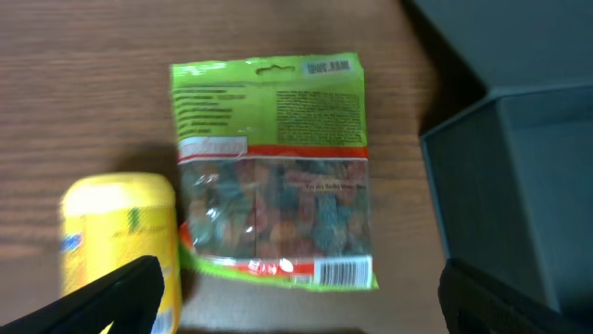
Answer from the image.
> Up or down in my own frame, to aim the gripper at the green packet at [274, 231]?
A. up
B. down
B.
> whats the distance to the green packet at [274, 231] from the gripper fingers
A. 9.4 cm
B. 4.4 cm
A.
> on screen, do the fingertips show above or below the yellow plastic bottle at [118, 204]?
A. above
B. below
B.
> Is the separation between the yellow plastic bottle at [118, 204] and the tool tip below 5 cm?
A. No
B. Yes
A.
